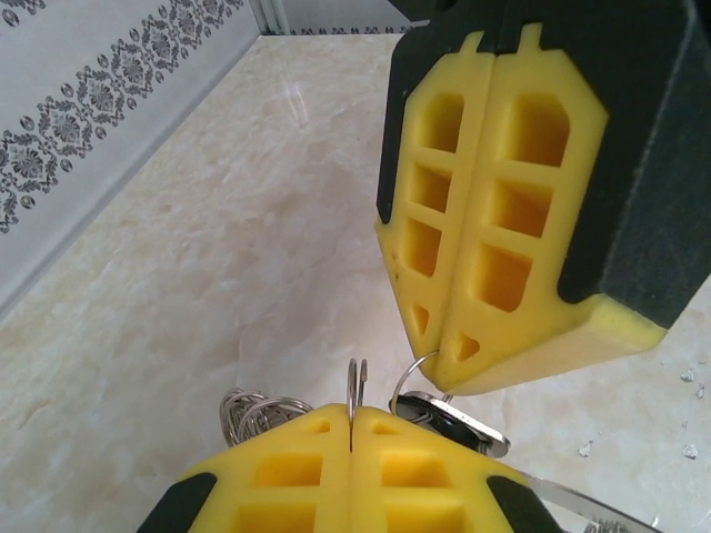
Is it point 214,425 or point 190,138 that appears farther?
point 190,138

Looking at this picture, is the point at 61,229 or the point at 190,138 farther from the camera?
the point at 190,138

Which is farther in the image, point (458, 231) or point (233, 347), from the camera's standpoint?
point (233, 347)

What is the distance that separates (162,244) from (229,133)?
0.177 m

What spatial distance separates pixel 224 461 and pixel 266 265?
0.331m

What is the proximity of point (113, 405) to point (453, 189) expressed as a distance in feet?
1.152

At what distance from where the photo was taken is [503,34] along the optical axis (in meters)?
0.066

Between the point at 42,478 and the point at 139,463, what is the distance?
0.077 meters

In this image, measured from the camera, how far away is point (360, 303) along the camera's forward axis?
34.8 centimetres

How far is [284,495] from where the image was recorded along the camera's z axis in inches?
2.37

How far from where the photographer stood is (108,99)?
52.3 cm

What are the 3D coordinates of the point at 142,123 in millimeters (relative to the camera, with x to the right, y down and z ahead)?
(-270, -192, 570)

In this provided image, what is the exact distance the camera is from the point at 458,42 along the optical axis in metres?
0.075

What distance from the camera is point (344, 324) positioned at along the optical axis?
340 mm

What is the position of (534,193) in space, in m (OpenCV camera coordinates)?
(0.029, -0.012, 0.067)

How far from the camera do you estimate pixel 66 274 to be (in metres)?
0.443

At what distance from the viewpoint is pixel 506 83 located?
0.067 m
